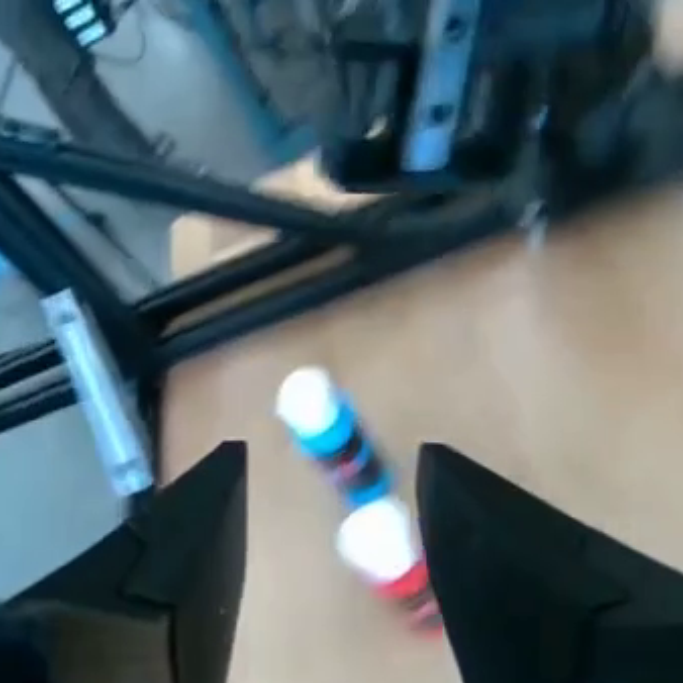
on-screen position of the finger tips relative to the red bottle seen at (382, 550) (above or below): Above.
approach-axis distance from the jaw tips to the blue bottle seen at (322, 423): 202 millimeters.
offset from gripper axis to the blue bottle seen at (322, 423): 11 millimeters right, 91 millimeters down.
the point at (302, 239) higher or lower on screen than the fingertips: Higher.
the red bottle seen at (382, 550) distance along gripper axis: 125 millimeters.
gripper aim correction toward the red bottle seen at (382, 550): 32 millimeters right, 110 millimeters down.
